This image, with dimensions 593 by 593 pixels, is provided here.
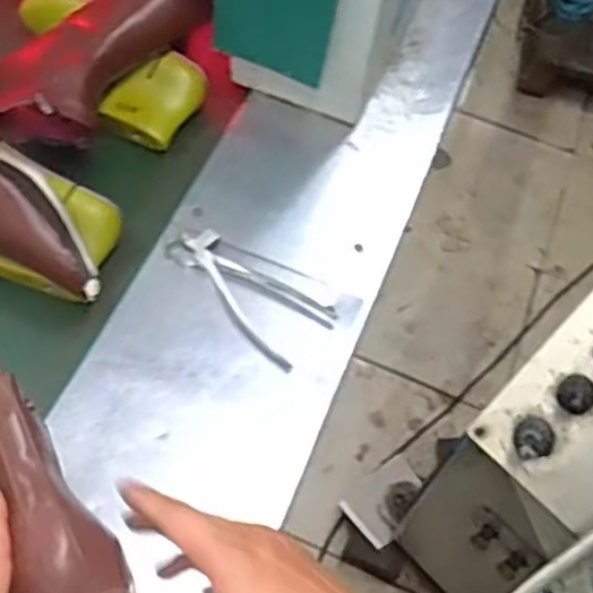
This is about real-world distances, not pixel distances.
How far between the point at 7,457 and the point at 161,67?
73.3 centimetres

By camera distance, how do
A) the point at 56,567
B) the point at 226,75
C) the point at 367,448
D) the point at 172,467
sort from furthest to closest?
the point at 367,448
the point at 226,75
the point at 172,467
the point at 56,567

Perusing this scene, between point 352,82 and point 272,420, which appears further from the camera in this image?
point 352,82

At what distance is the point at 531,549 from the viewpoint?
112.0cm

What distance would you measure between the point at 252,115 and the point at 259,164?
9.4 centimetres

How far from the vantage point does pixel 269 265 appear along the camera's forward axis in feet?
2.899

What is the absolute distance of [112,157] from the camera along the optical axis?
0.979 meters

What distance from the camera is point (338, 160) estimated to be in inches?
39.72

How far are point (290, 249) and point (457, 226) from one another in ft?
4.357

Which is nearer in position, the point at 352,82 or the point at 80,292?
the point at 80,292

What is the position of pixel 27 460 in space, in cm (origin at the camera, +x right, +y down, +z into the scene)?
(-14.9, 9.1, 43.9)

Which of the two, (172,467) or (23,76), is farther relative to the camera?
(23,76)

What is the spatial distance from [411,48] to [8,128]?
0.582 m

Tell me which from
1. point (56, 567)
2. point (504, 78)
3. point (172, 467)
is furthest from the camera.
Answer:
point (504, 78)

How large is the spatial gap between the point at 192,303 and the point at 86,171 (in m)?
0.245

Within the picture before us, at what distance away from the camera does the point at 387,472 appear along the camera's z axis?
60.44 inches

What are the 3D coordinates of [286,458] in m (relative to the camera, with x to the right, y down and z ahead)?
(-0.009, 0.151, 0.751)

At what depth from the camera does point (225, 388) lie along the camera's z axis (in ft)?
2.558

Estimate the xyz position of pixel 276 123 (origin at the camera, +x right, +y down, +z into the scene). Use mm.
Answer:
(-26, -222, 1037)

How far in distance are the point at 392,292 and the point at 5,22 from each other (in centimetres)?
111.0

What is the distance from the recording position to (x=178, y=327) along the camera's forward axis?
816 mm

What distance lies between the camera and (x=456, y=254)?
2.078 metres

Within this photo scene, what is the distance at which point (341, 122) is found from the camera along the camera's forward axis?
1041mm
